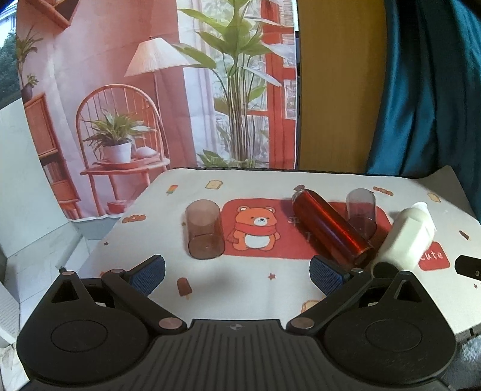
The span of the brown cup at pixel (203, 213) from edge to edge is 58 millimeters.
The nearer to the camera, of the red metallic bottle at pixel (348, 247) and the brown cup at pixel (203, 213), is the red metallic bottle.
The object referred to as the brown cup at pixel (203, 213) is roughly 109 millimeters long.
